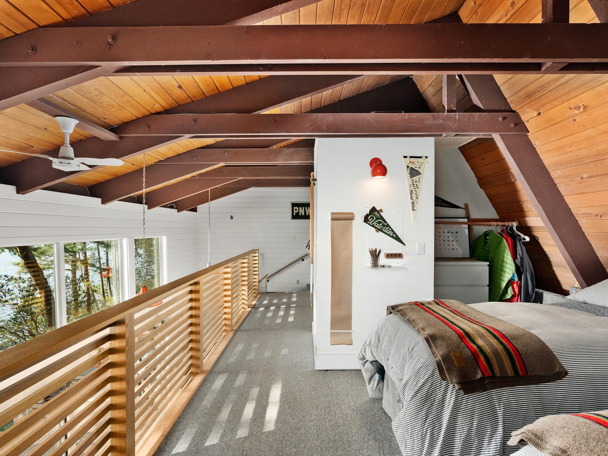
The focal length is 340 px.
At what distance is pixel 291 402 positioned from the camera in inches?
105

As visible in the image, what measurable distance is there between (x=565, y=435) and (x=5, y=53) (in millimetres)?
2704

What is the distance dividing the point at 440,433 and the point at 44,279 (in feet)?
12.0

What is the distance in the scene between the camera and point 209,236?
7.80m

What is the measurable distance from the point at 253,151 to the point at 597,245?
3571 mm

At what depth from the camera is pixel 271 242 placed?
7.84m

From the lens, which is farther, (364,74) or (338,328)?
(338,328)

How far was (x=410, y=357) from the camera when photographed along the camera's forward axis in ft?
6.42

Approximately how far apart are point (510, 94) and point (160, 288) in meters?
3.14

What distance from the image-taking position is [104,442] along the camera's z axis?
168cm

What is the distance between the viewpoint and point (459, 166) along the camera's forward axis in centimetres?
438

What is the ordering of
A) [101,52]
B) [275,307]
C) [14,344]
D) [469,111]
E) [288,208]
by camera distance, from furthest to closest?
[288,208] → [275,307] → [469,111] → [14,344] → [101,52]

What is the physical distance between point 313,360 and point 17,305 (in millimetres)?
2754

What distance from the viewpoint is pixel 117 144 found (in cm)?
301

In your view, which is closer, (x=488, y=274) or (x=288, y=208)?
(x=488, y=274)

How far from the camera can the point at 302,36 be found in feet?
5.35

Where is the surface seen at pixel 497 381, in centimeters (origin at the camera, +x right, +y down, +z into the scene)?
(95, 75, 169)

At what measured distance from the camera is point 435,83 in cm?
336

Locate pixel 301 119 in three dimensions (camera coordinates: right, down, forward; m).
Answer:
(-0.02, -0.95, 3.01)

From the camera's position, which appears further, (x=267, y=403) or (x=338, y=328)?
(x=338, y=328)

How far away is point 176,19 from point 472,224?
3.91 meters

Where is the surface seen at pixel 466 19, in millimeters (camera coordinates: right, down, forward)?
(1313, -1685, 2777)

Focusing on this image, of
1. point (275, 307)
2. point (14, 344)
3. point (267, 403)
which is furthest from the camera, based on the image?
point (275, 307)
